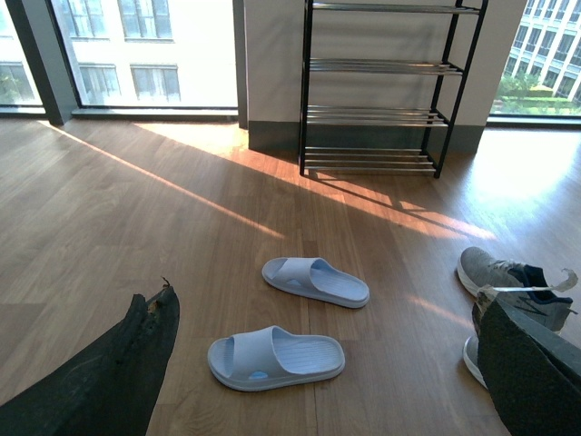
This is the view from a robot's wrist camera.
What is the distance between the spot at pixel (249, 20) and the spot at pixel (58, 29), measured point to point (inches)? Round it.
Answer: About 37in apart.
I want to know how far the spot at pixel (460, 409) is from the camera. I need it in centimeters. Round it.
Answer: About 58cm from the camera.
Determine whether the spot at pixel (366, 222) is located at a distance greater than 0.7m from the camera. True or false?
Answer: True
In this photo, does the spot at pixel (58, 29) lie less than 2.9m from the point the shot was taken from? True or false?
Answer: True
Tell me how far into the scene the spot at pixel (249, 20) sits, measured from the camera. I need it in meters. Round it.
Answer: Approximately 1.17m.
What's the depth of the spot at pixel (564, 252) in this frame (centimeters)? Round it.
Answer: The spot at pixel (564, 252) sits about 93cm away.
